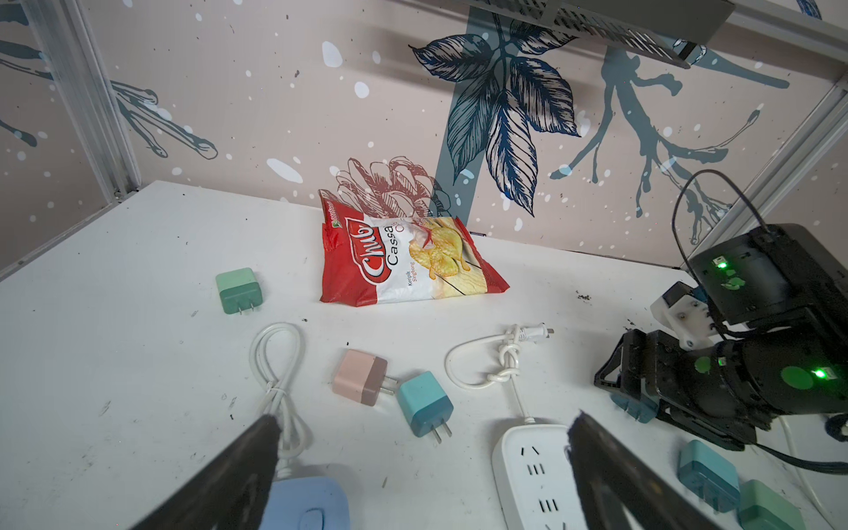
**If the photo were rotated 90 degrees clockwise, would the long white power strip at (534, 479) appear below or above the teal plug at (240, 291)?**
below

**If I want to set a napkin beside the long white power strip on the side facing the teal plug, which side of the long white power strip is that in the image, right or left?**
left

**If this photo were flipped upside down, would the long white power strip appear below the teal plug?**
no

